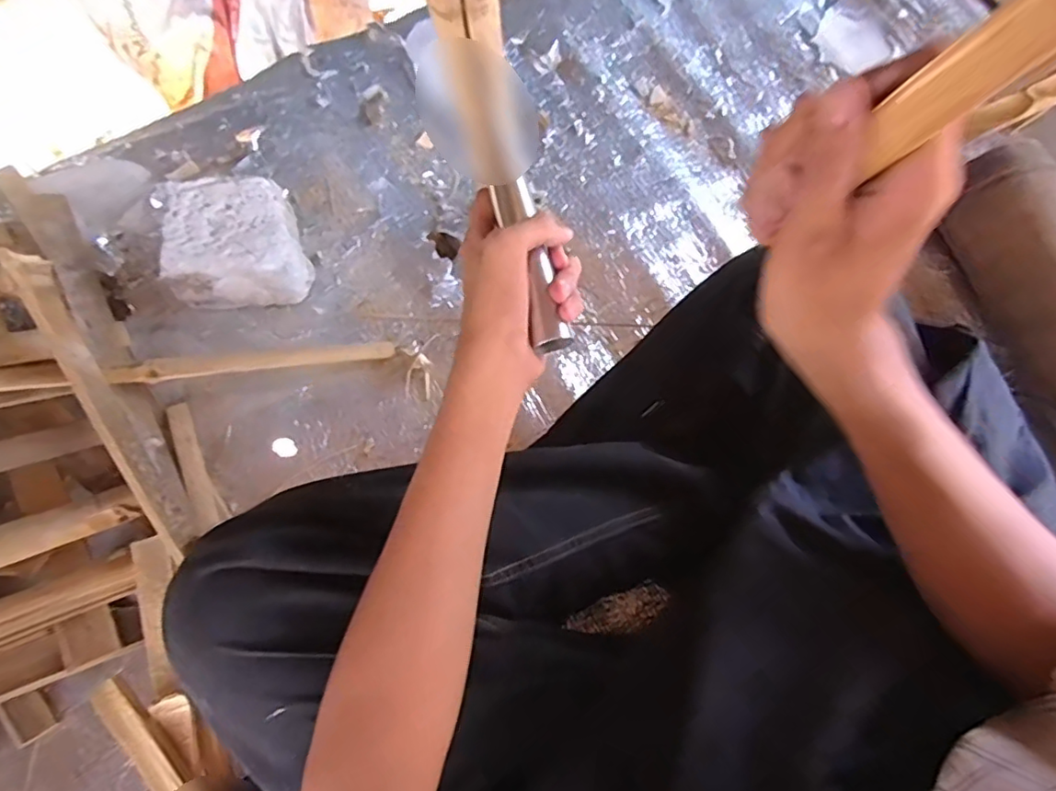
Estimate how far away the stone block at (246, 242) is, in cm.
63.2
